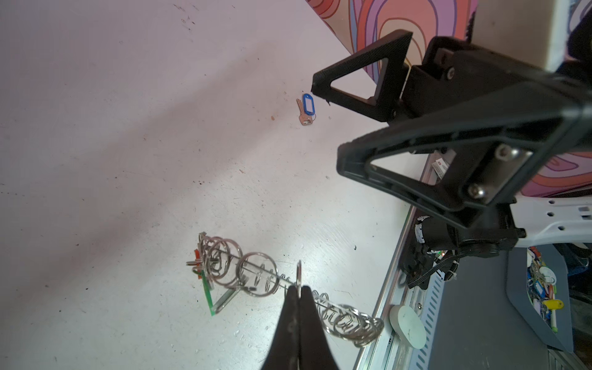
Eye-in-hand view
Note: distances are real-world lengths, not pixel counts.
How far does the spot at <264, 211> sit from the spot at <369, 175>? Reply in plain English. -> About 21.9 centimetres, straight-line.
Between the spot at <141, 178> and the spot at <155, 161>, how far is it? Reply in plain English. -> It comes to 2.5 centimetres.
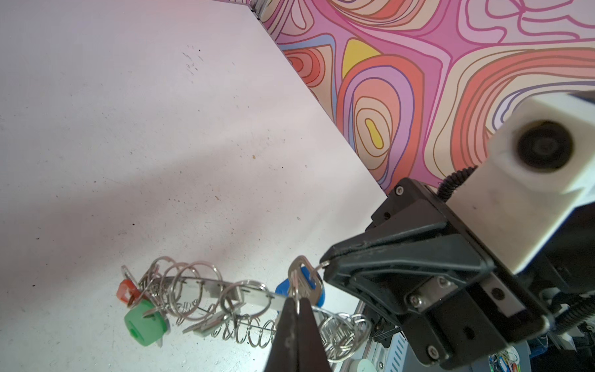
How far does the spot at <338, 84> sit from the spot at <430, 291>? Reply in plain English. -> About 64.0 centimetres, straight-line.
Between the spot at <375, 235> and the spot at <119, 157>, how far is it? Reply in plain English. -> It comes to 32.5 centimetres.
